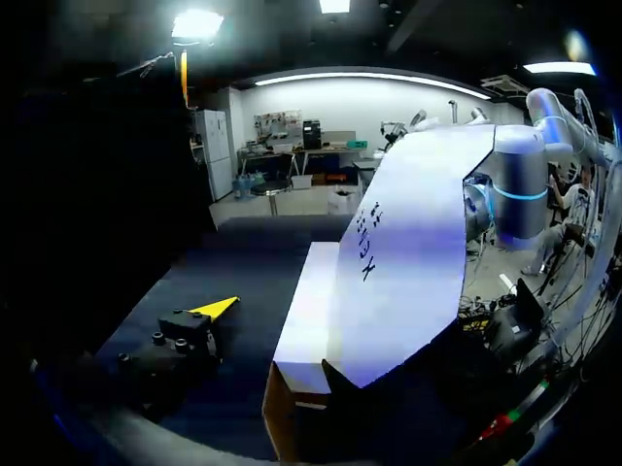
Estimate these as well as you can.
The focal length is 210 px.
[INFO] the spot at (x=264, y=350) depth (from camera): 0.28 m
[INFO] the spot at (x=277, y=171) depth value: 4.27 m
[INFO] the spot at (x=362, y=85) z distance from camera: 3.80 m
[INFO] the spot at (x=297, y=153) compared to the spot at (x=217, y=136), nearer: The spot at (x=217, y=136)
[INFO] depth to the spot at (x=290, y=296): 0.39 m
